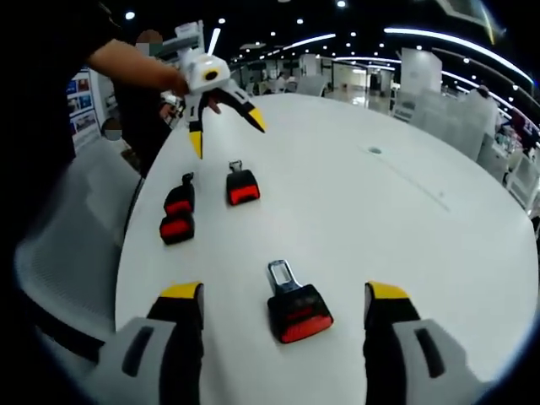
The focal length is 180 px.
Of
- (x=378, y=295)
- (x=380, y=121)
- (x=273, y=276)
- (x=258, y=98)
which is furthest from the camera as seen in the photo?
(x=258, y=98)

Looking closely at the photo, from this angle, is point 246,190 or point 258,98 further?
point 258,98

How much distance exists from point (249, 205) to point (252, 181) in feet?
0.122

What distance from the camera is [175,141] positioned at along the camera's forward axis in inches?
24.75

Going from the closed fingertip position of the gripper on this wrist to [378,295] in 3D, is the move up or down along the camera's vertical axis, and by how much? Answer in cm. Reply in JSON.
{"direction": "up", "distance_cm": 1.9}

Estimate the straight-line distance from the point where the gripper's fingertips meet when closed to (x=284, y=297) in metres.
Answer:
0.024

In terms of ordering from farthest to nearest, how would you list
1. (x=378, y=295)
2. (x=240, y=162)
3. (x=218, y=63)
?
(x=240, y=162) > (x=218, y=63) > (x=378, y=295)

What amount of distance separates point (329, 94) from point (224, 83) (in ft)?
19.385

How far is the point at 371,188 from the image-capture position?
28.9 centimetres

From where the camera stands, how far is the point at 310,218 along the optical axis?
0.814ft

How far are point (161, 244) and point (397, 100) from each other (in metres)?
3.116

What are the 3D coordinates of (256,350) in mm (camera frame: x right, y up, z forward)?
(-18, -132, 124)

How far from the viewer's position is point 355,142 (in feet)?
1.495

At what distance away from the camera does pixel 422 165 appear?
13.96 inches

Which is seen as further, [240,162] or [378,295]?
[240,162]

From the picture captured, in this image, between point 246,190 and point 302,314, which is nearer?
point 302,314

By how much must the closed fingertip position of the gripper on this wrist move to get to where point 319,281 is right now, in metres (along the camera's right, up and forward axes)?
(0.042, -0.018, 0.050)

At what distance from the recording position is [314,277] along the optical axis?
18.0 cm

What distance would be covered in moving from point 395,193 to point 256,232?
0.833ft

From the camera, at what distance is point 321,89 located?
1.273 metres

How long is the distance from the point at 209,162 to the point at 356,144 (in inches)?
15.62

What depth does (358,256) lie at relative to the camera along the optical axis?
0.193m

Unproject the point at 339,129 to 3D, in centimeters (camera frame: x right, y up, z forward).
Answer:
(21.8, 26.6, 54.4)

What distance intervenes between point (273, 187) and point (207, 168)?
0.185 metres

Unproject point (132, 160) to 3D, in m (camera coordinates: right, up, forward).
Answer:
(-1.100, 0.355, 1.008)

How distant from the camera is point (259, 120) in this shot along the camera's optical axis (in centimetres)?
28.1

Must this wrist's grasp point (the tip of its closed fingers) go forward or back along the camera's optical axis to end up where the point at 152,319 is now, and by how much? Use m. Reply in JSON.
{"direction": "back", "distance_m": 0.076}
